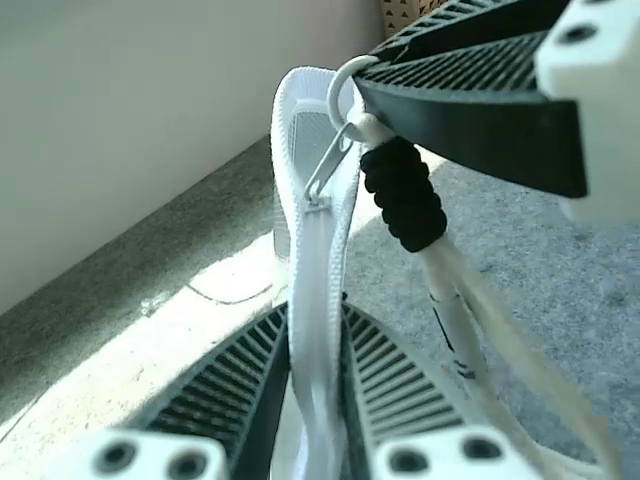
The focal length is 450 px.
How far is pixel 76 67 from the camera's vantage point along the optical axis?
0.397m

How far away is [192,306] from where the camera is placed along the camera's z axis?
38.9cm

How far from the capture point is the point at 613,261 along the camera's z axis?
0.315 meters

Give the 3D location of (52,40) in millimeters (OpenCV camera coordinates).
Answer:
(-222, -167, 376)

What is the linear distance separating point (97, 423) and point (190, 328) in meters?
0.093

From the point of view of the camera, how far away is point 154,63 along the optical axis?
440mm

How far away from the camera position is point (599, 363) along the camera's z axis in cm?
27.0

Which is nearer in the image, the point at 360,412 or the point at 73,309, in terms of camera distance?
the point at 360,412

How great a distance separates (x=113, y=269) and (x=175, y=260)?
0.067 meters

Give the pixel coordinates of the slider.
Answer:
(318, 195)

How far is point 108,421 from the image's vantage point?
1.084ft

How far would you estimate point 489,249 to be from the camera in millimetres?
350

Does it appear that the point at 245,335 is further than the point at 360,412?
Yes

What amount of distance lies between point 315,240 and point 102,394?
308mm

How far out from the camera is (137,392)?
0.342 m

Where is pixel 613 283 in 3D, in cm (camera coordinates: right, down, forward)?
(19.7, 2.9, 30.4)

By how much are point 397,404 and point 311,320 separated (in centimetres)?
3.5
